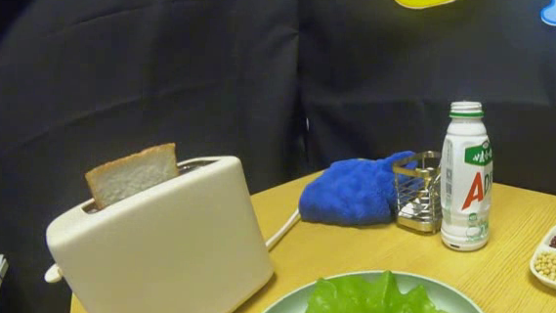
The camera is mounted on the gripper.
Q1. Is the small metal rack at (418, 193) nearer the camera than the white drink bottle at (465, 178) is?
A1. No

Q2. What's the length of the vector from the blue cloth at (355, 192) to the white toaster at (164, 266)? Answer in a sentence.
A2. The distance separating the blue cloth at (355, 192) and the white toaster at (164, 266) is roughly 32.2 centimeters.

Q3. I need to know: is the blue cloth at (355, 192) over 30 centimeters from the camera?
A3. Yes

